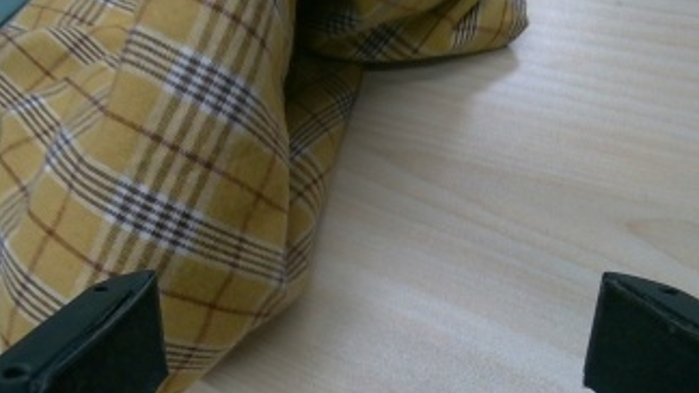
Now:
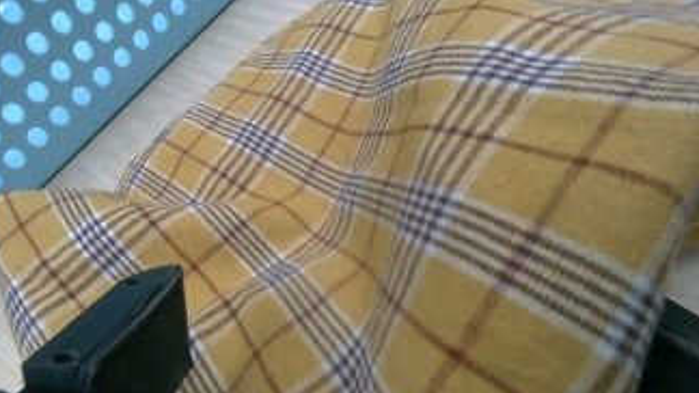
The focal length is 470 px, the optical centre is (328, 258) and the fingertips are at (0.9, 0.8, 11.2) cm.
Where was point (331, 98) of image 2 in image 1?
out of view
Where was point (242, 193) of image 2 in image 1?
[89, 27]
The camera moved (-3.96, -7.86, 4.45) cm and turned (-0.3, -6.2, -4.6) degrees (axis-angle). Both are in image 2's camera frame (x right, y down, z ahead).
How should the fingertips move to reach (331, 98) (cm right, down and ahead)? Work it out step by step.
Same point in image 1: out of view, so can't triangulate
Depth: about 14.9 cm
Right of the camera = (x - centre x) * depth / focal length = (331 - 328) * 14.9 / 470 = 0.1 cm
Down from the camera = (y - centre y) * depth / focal length = (98 - 258) * 14.9 / 470 = -5.1 cm
From the fingertips = (right, down, depth) - fingertips = (0.1, -5.1, 14.9) - (0.9, 0.8, 11.2) = (-0.8, -5.9, 3.7) cm
Between the fingers? no
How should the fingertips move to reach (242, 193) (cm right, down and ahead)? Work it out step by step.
Same point in image 1: (89, 27)
Lens distortion: small
Corrected for the turn = (89, 27) rotated by (0.3, 6.2, 4.6) degrees = (167, 19)
Disparity in y = 19 - 193 = -174 px
Pixels from centre = 19 - 258 = -239 px
Depth = (focal length * move down - pixels from centre * move ahead) / disparity = (470 * (-7.86) - (-239) * 4.45) / (-174) = (-3694.2 - (-1063.55)) / (-174) = -2630.65 / (-174) = 15.1 cm
Right of the camera = (x - centre x) * depth / focal length = (242 - 328) * 15.1 / 470 = -2.8 cm
Down from the camera = (y - centre y) * depth / focal length = (193 - 258) * 15.1 / 470 = -2.1 cm
From the fingertips = (right, down, depth) - fingertips = (-2.8, -2.1, 15.1) - (0.9, 0.8, 11.2) = (-3.7, -2.9, 3.9) cm
Between the fingers? no
